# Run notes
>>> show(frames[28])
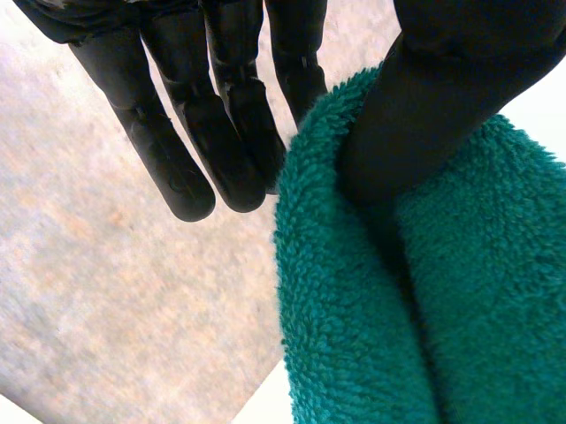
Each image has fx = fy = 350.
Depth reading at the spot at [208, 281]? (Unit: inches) 25.2
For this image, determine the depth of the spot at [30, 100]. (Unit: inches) 22.7
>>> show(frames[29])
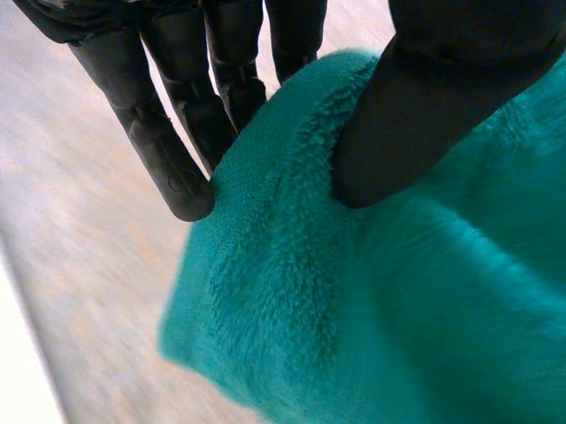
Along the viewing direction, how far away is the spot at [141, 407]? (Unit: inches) 21.3
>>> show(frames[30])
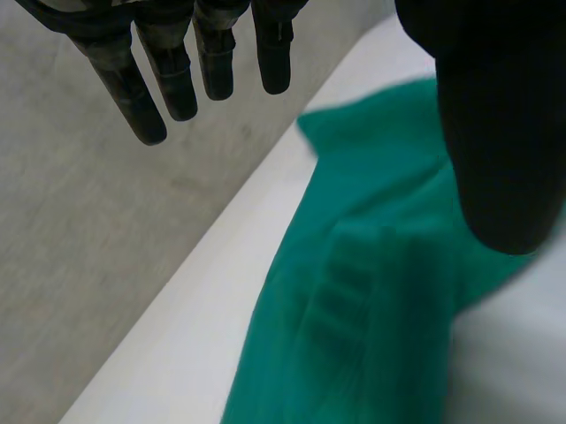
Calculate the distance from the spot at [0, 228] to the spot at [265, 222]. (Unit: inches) 17.3
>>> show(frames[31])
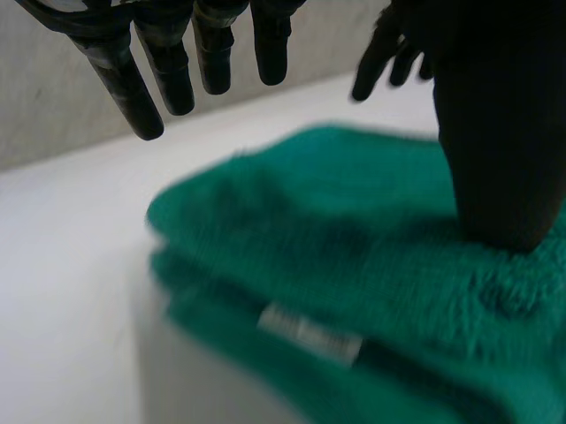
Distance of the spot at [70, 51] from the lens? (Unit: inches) 21.0
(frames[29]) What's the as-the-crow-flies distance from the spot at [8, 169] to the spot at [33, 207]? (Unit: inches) 4.1
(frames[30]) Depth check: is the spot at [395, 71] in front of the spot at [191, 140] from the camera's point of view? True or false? True.
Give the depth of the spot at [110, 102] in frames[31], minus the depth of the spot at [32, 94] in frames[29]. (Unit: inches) -5.0
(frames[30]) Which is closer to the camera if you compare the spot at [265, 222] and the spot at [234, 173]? spot at [265, 222]
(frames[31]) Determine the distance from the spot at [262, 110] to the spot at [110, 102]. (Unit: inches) 10.3
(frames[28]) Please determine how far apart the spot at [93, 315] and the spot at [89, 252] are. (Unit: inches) 4.3
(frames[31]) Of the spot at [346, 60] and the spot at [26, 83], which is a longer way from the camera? spot at [346, 60]
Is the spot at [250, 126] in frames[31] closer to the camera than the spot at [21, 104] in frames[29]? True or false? True.
